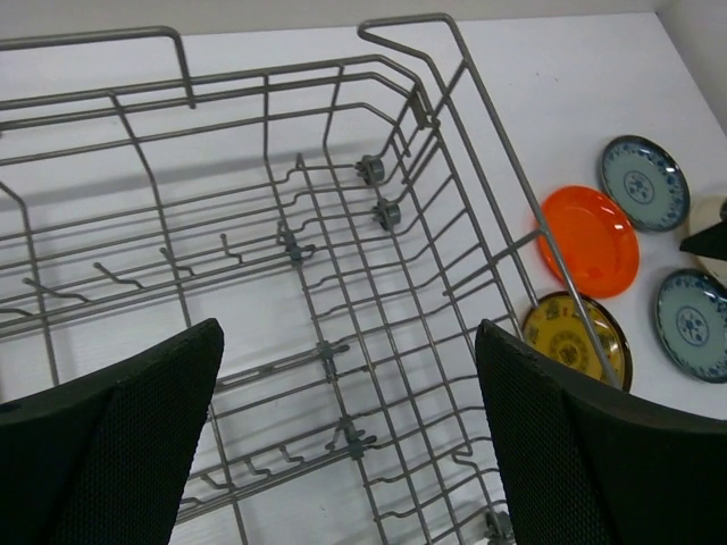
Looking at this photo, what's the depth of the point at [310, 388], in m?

The point at [310, 388] sits about 0.428 m away.

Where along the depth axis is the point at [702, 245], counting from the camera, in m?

It's about 0.455 m away.

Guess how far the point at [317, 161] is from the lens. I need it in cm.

50.4 cm from the camera.

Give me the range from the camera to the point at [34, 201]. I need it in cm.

41.0 cm, roughly.

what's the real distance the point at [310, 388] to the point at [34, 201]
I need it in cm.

Somewhere around 31.1 cm.

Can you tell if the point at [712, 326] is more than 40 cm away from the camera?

Yes

